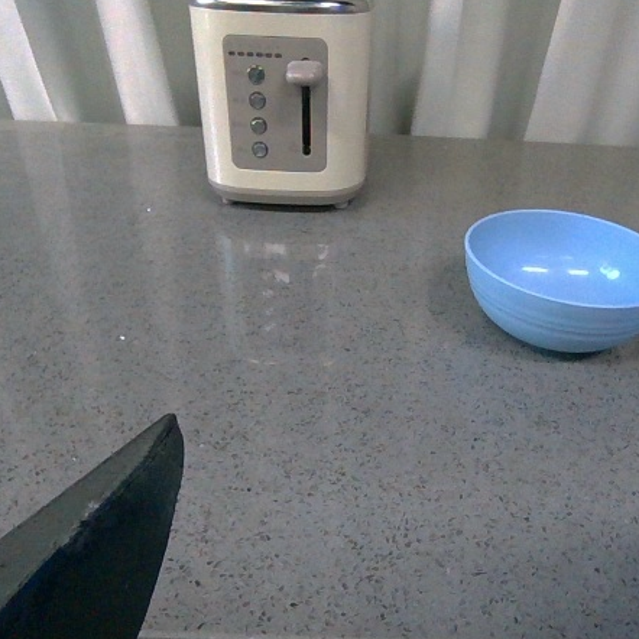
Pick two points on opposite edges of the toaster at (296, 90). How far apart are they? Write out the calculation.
Actual size ≈ 14.6 cm
Endpoints: (198, 87), (367, 93)
Size in pixels = √((367 - 198)² + (93 - 87)²) = 169 px
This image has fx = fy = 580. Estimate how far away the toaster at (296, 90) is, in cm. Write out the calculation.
Depth = focal length × actual size / size in pixels = 580 × 14.6 / 169 = 50.1 cm
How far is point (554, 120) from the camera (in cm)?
77.3
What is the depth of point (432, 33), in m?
0.710
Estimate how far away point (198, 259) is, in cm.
47.3
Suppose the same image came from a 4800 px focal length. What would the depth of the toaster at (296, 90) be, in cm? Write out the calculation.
Depth = focal length × actual size / size in pixels = 4800 × 14.6 / 169 = 414.7 cm
